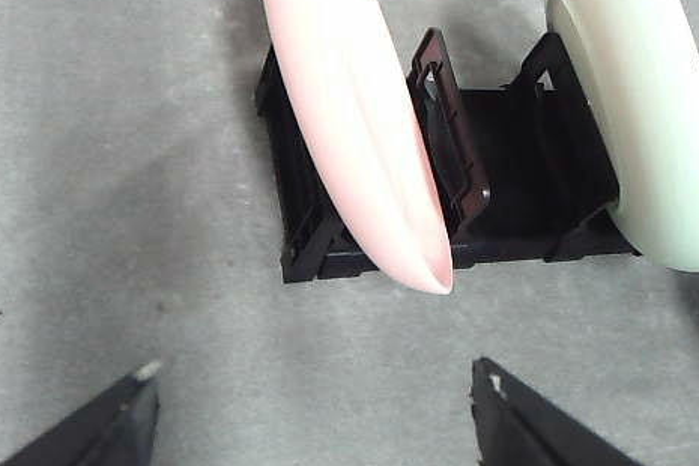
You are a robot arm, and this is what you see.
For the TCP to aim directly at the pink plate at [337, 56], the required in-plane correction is 0.6 centimeters right and 4.1 centimeters up.
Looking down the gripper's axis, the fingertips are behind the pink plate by 13.3 centimeters.
